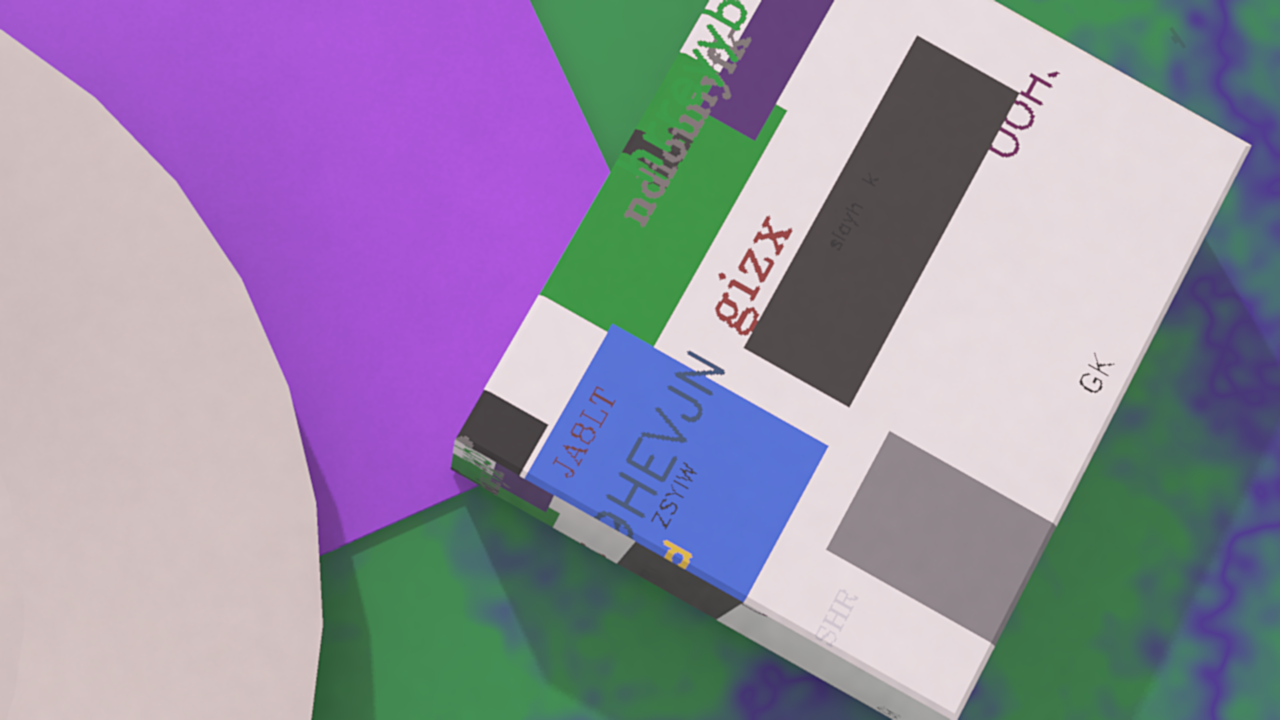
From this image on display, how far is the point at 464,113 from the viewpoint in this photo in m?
0.35

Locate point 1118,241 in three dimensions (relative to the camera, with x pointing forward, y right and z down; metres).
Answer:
(0.324, 0.065, -0.016)

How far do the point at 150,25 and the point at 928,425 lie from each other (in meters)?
0.13

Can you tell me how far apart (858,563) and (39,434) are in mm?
113

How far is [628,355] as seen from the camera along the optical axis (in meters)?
0.31

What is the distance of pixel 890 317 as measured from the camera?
1.045 feet

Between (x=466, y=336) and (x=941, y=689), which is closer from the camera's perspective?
(x=941, y=689)

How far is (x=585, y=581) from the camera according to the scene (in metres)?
0.34

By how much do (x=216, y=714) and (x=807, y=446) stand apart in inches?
3.37

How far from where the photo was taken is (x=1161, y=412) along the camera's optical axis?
35.1 centimetres

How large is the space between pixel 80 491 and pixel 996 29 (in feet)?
0.46

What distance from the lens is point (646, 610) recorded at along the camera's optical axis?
0.34 meters

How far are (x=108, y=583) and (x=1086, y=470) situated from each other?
0.14 metres

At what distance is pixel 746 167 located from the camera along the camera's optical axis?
1.052 ft

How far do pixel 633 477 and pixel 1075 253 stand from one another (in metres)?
0.07

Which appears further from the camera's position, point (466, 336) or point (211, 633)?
point (466, 336)

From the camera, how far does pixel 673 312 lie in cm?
31.6

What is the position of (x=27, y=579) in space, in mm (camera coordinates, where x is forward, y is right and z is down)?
(324, -83, 30)

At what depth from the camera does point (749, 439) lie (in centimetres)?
31.3

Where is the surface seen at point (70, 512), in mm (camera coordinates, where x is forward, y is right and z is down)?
(324, -77, 21)
